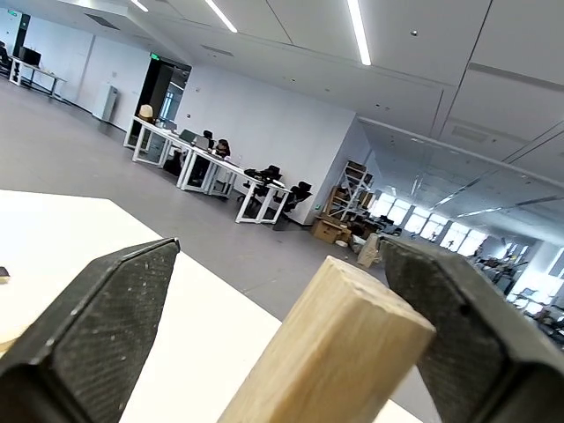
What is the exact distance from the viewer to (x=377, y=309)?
6.4 cm

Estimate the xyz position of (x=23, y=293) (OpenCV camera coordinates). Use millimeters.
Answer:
(-297, 76, 309)

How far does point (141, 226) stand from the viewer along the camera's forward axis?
61.3 cm

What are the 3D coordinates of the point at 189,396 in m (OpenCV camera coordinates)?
(-0.091, 0.172, 0.277)

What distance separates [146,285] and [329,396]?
0.188ft

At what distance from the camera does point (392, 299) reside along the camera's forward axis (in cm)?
7.4

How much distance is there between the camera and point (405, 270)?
7.8 cm

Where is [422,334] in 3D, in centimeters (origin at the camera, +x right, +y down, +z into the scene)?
(3.5, 2.6, 6.6)

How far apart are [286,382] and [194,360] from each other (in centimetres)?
29.9

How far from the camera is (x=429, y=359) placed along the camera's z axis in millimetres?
71

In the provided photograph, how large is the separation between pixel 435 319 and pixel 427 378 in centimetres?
1.8

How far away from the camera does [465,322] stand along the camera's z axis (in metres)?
0.06

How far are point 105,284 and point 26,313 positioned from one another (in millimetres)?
333

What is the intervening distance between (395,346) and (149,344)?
0.07 metres

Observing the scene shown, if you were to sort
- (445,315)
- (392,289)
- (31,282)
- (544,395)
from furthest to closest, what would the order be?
(31,282) > (392,289) > (445,315) > (544,395)

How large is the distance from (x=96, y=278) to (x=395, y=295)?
0.257 feet

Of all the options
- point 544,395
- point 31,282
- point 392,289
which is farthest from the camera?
point 31,282

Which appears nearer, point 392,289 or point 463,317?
point 463,317

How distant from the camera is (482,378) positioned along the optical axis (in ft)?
0.17

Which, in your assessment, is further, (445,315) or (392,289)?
(392,289)

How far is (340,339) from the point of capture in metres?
0.07

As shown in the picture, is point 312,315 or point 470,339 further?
point 312,315

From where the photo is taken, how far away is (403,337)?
65 millimetres
